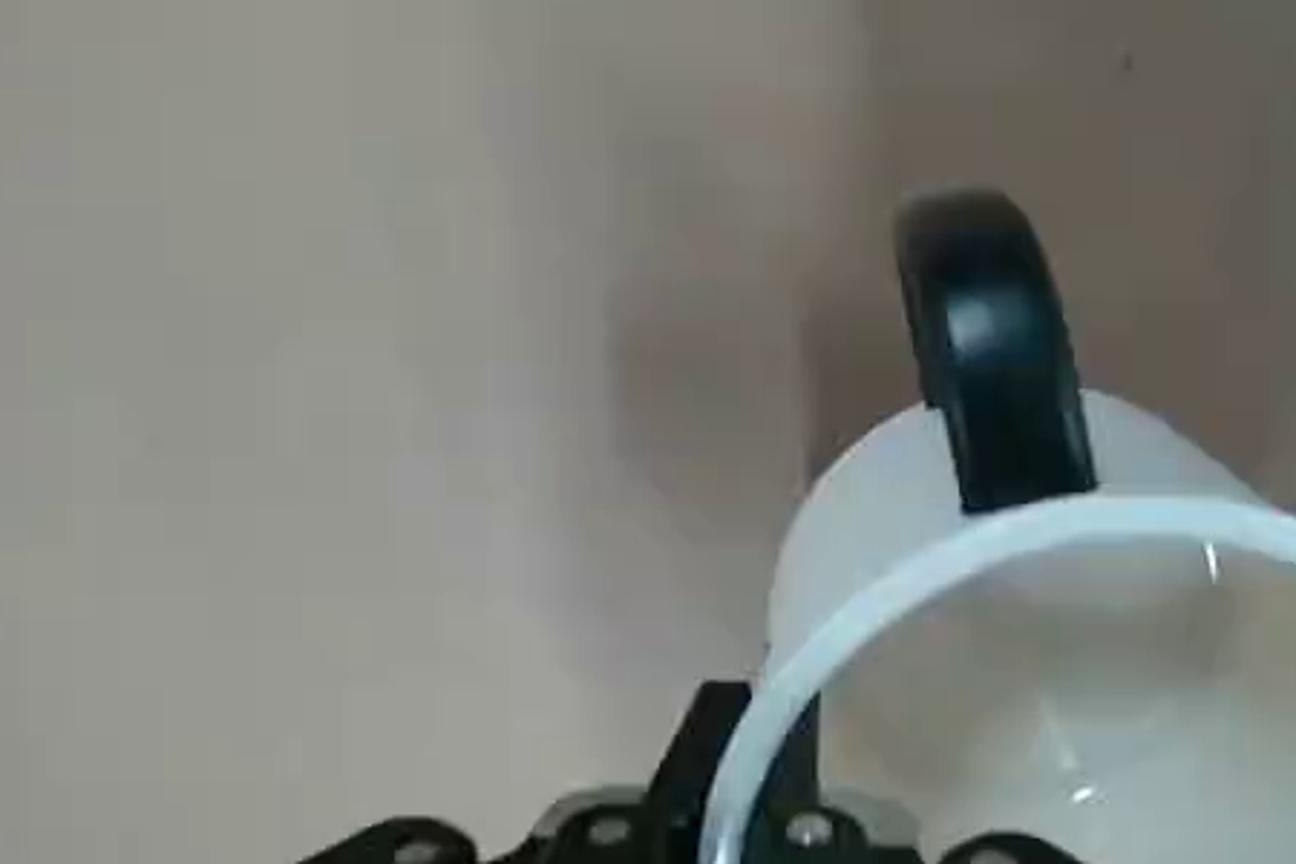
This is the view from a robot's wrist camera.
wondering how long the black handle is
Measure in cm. 3.5 centimetres.
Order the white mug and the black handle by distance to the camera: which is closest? The black handle.
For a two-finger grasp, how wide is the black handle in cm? 1.6 centimetres.
